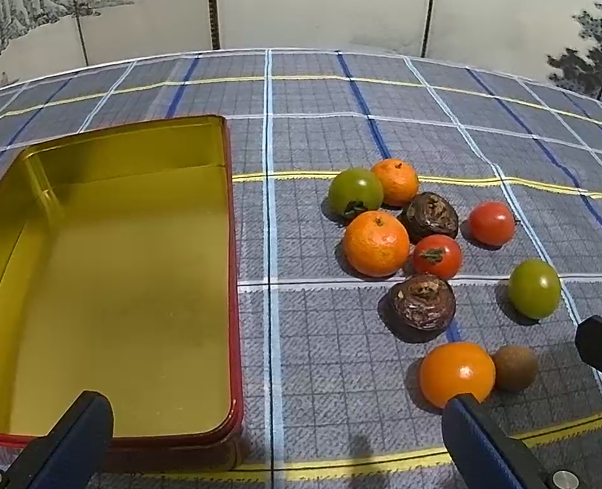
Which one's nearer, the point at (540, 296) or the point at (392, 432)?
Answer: point at (392, 432)
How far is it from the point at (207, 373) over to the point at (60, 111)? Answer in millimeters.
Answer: 413
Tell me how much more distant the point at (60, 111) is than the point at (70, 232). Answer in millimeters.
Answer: 156
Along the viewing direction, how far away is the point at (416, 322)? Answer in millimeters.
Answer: 195
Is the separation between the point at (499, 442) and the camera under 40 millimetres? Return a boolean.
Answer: false
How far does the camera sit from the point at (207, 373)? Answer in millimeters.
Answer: 187
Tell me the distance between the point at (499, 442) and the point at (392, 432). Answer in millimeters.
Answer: 102
